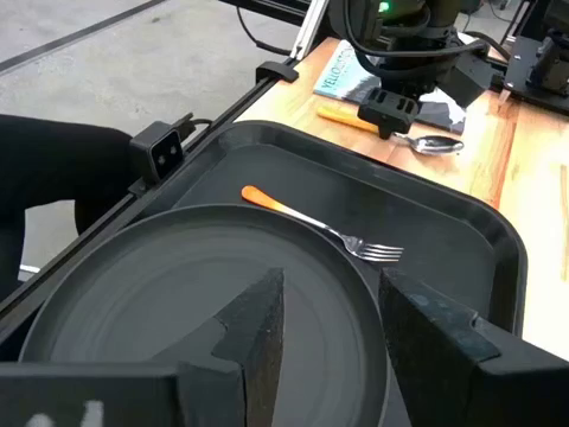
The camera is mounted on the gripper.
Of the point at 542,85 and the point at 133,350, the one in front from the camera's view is the point at 133,350.
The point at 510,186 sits 0.45m from the camera.
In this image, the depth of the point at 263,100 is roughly 0.53m.
